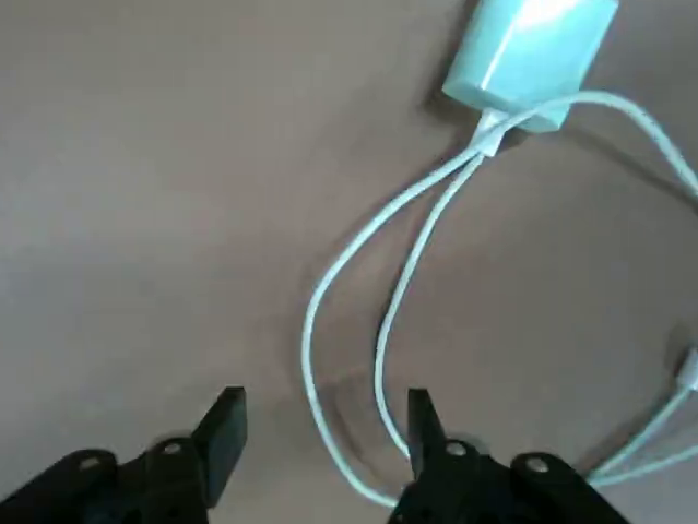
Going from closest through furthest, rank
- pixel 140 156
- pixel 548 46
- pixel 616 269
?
pixel 548 46
pixel 140 156
pixel 616 269

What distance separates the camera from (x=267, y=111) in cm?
16.1

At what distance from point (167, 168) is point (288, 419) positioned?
0.120 metres

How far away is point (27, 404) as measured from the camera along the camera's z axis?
184 millimetres

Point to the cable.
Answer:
(403,284)

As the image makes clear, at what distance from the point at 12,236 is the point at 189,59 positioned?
99 mm

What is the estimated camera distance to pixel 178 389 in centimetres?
18.6

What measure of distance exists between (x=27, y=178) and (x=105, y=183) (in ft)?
0.095

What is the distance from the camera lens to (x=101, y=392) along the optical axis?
185mm

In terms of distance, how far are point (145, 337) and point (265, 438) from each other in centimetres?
7.0

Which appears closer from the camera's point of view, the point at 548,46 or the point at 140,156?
the point at 548,46

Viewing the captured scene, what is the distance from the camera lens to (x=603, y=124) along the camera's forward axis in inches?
6.66

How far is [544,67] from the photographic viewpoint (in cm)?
14.2

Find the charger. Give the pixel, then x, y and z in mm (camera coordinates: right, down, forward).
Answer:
[530,50], at (60, -70, 140)

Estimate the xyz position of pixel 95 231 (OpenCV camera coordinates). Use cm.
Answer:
(-10.1, -1.2, 16.8)

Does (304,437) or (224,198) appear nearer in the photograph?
(224,198)

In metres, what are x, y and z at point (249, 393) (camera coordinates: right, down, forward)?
(-0.044, 0.059, 0.188)

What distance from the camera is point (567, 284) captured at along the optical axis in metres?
0.184

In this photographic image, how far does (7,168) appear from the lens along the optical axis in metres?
0.161
